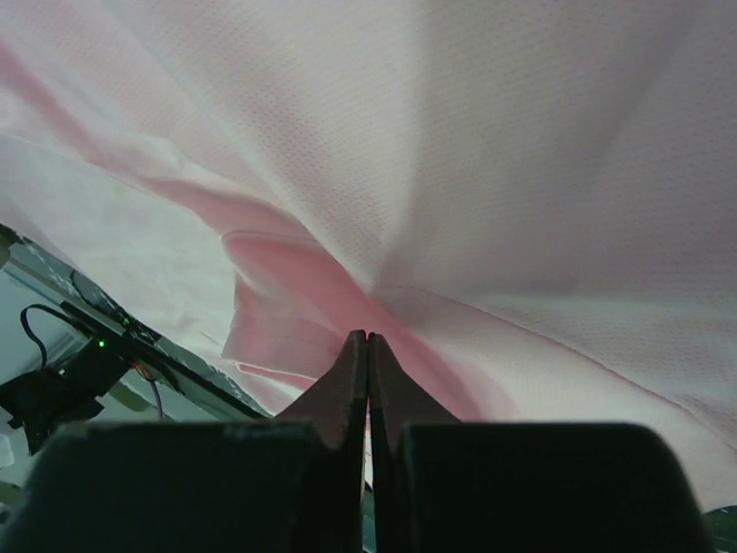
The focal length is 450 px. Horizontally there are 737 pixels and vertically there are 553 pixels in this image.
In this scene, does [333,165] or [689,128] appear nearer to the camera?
[689,128]

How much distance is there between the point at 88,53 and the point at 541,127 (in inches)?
6.12

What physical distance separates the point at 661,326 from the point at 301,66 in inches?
4.32

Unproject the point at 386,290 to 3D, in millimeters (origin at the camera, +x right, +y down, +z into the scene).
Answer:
(5, 3, 155)

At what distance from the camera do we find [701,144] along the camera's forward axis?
7.7cm

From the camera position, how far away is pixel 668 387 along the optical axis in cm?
12.4

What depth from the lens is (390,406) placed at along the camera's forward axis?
8.4 cm

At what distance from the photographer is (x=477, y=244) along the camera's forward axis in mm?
123

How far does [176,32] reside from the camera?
0.410 feet

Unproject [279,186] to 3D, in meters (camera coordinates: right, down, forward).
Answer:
(-0.030, -0.031, 0.145)

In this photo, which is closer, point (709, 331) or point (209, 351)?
point (709, 331)

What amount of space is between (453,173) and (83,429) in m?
0.09

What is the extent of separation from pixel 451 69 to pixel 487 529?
3.39 inches

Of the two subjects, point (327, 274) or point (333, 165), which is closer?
point (333, 165)

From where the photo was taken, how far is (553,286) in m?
0.12

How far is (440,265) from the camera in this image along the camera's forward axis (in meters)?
0.14

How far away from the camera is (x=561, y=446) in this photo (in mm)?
33

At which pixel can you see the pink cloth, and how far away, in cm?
[483,173], 10.6 cm
